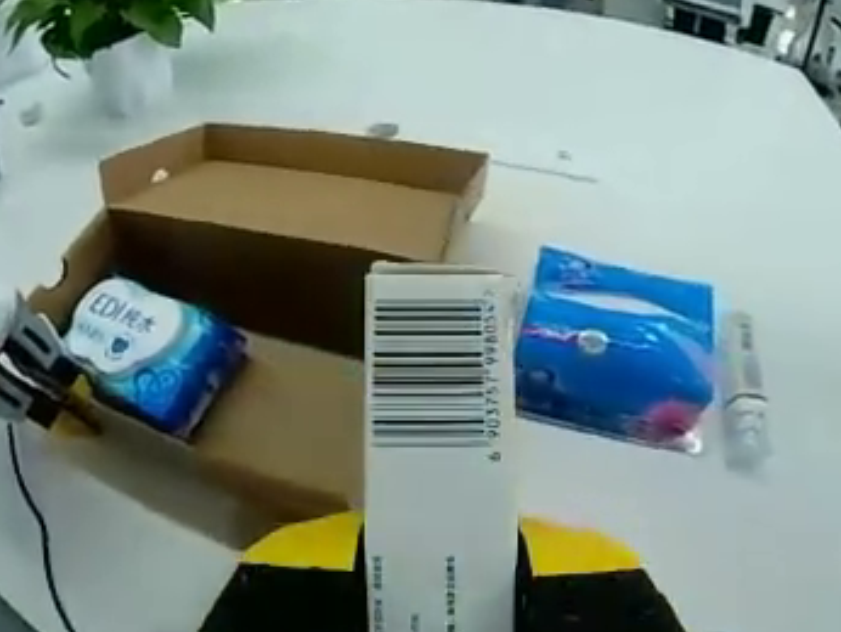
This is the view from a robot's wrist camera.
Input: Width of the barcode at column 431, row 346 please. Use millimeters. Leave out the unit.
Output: 23
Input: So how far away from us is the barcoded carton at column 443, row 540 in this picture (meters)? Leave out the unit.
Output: 0.087
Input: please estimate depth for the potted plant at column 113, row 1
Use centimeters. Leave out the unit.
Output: 53.3
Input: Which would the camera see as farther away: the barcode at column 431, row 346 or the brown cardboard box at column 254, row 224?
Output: brown cardboard box
